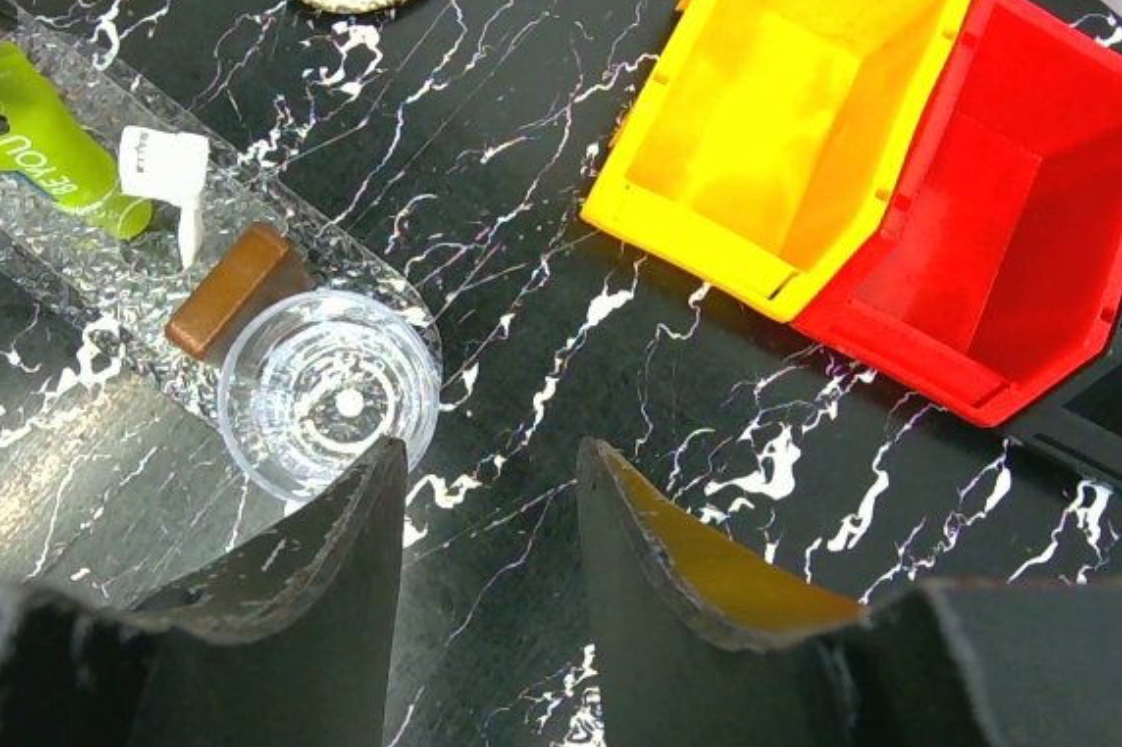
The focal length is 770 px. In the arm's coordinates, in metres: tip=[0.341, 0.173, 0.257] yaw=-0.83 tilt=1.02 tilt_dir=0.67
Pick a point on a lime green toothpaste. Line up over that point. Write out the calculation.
Lime green toothpaste: at (46, 148)
Where the gripper would land: (448, 471)
Gap right in the image: about -0.145 m
Gap up in the image: about 0.112 m
Image right, in the arm's axes = (cos(yaw), sin(yaw)) = (cos(-0.83), sin(-0.83)) = (0.675, -0.738)
Image up, in the arm's axes = (-sin(yaw), cos(yaw)) = (0.738, 0.675)
Move = gap right * image right + gap up * image up = -0.145 * (0.675, -0.738) + 0.112 * (0.738, 0.675) = (-0.015, 0.183) m
Target = tip + move = (0.341, 0.173) + (-0.015, 0.183) = (0.326, 0.356) m
Distance to move = sqrt((-0.015)^2 + 0.183^2) = 0.184 m
Already lined up (within 0.02 m)? 0.184 >= 0.02, so no
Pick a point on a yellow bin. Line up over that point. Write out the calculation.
Yellow bin: at (752, 171)
Where the gripper would land: (448, 471)
Gap right in the image: about 0.166 m
Gap up in the image: about 0.162 m
Image right, in the arm's axes = (cos(yaw), sin(yaw)) = (cos(-0.83), sin(-0.83)) = (0.675, -0.738)
Image up, in the arm's axes = (-sin(yaw), cos(yaw)) = (0.738, 0.675)
Move = gap right * image right + gap up * image up = 0.166 * (0.675, -0.738) + 0.162 * (0.738, 0.675) = (0.232, -0.013) m
Target = tip + move = (0.341, 0.173) + (0.232, -0.013) = (0.573, 0.160) m
Distance to move = sqrt(0.232^2 + (-0.013)^2) = 0.232 m
Already lined up (within 0.02 m)? 0.232 >= 0.02, so no
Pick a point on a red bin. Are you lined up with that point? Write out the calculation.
Red bin: at (981, 293)
Where the gripper would land: (448, 471)
Gap right in the image: about 0.299 m
Gap up in the image: about 0.096 m
Image right, in the arm's axes = (cos(yaw), sin(yaw)) = (cos(-0.83), sin(-0.83)) = (0.675, -0.738)
Image up, in the arm's axes = (-sin(yaw), cos(yaw)) = (0.738, 0.675)
Move = gap right * image right + gap up * image up = 0.299 * (0.675, -0.738) + 0.096 * (0.738, 0.675) = (0.273, -0.156) m
Target = tip + move = (0.341, 0.173) + (0.273, -0.156) = (0.614, 0.017) m
Distance to move = sqrt(0.273^2 + (-0.156)^2) = 0.314 m
Lined up (within 0.02 m)? 0.314 >= 0.02, so no
